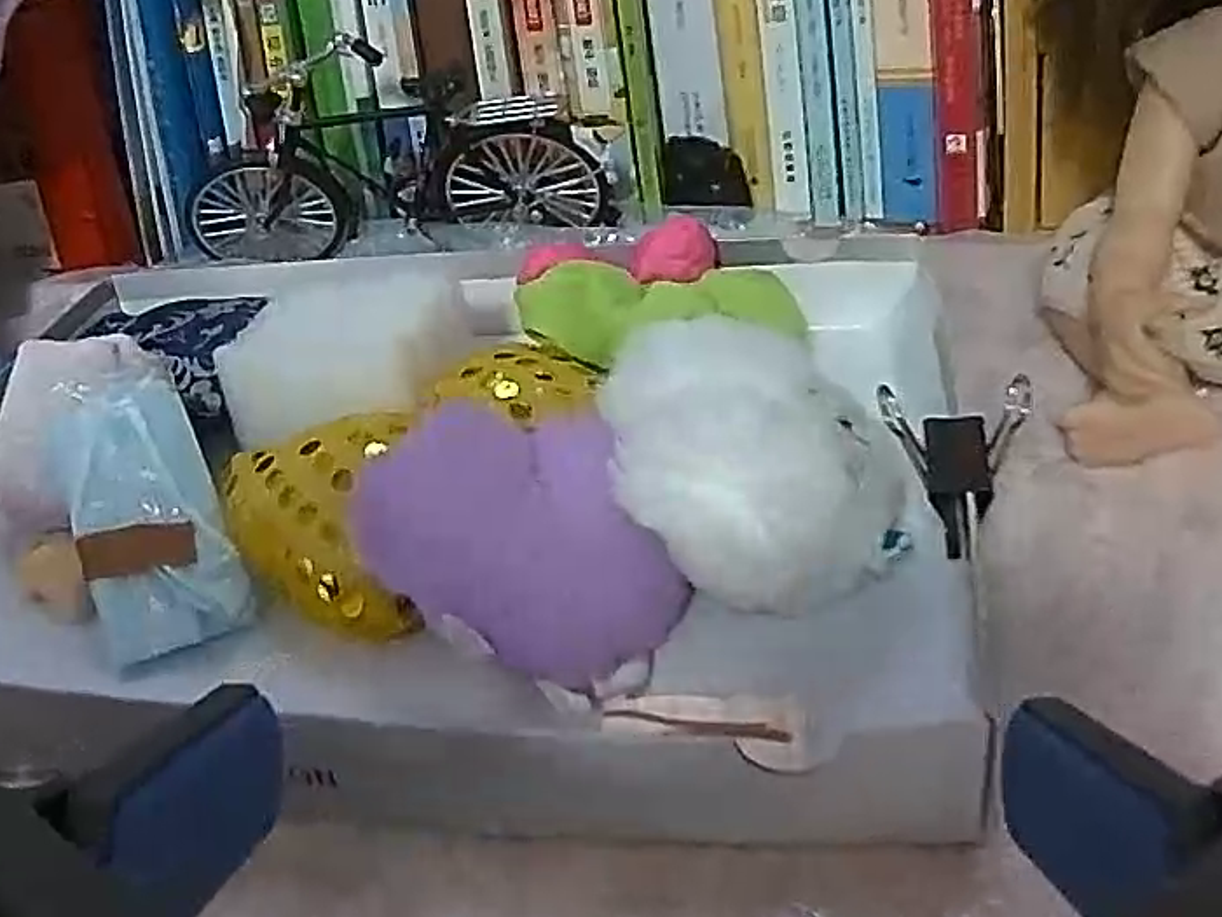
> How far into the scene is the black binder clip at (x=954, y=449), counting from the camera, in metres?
0.304 m.
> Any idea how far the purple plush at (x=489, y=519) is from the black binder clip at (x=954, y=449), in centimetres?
11.0 cm.
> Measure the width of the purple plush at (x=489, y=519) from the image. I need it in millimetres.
76 mm.
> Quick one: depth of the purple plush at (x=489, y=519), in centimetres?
28.9 cm.
